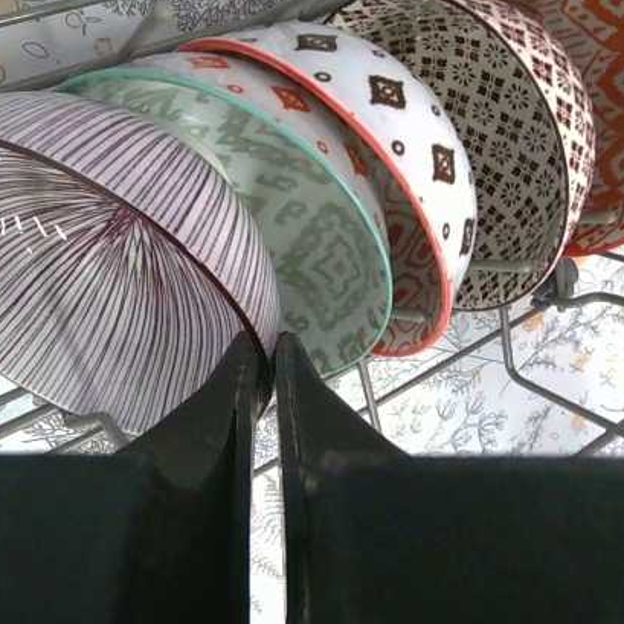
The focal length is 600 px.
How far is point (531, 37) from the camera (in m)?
0.160
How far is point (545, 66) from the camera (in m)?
0.155
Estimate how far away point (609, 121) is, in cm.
23.3
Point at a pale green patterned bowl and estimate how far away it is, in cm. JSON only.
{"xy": [339, 319], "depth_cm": 17.7}
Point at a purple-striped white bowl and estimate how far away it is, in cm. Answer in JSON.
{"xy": [54, 228], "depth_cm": 17.3}
